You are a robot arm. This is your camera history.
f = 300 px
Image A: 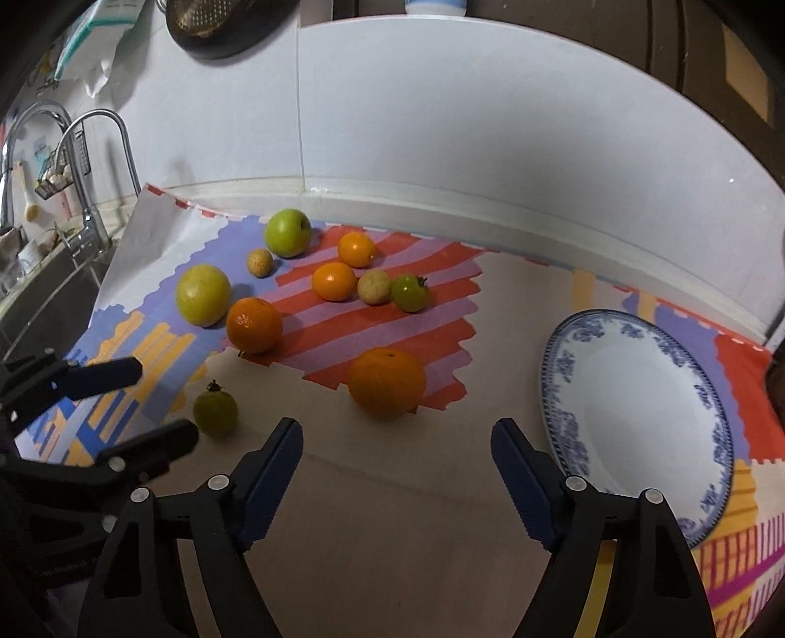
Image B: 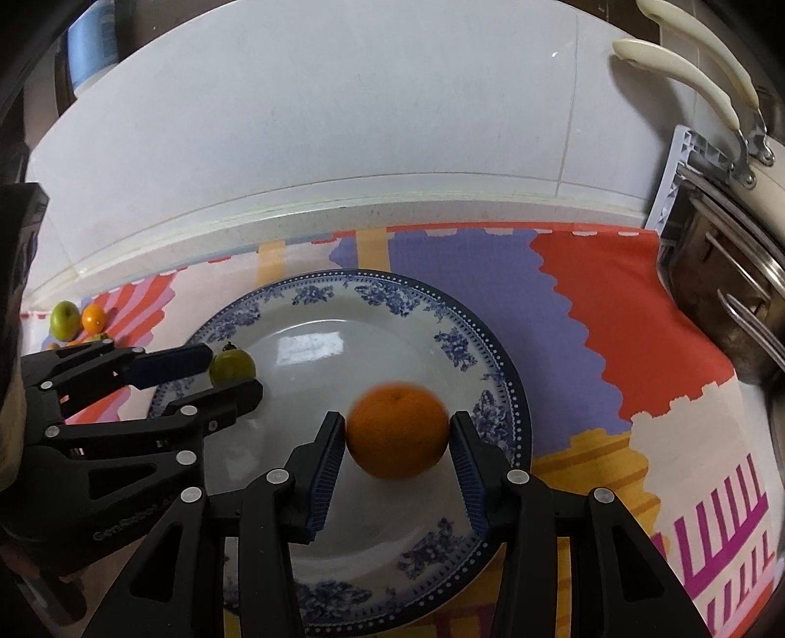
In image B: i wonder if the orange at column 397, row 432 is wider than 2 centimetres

yes

